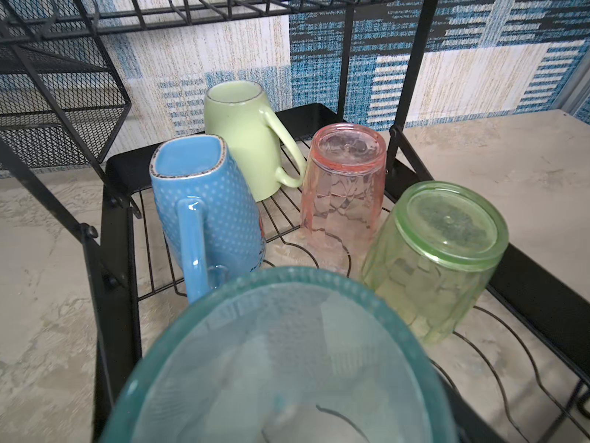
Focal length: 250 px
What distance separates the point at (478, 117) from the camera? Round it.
49 cm.
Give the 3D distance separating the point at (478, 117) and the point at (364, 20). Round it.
32 cm.
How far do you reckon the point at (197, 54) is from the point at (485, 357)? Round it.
45 cm.
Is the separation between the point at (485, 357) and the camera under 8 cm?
No.
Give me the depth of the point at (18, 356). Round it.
22 cm.
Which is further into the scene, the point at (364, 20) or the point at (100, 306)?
The point at (364, 20).
